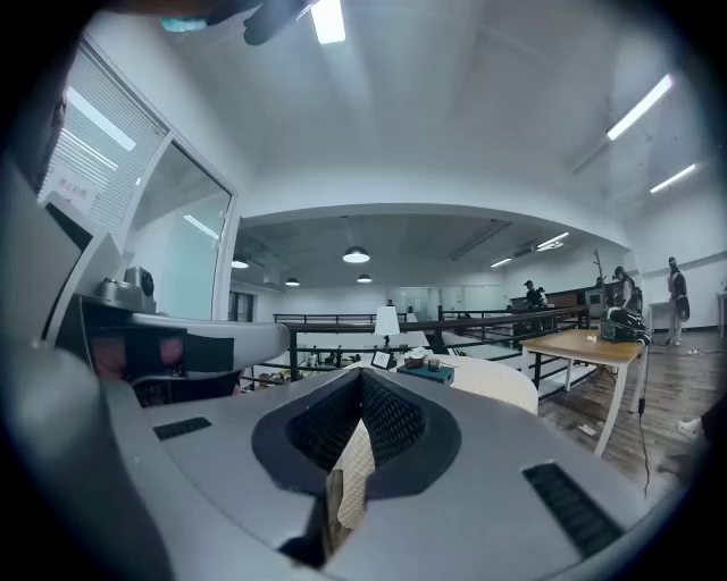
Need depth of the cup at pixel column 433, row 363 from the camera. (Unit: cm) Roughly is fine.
It's 71 cm away.
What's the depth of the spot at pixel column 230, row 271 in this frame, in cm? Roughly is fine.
About 142 cm.
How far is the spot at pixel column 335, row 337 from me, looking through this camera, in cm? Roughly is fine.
It's about 574 cm away.
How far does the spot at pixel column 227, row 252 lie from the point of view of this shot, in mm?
I'd say 1386 mm.
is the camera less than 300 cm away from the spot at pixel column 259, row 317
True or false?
False
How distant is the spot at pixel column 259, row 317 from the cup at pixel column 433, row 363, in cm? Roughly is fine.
660 cm
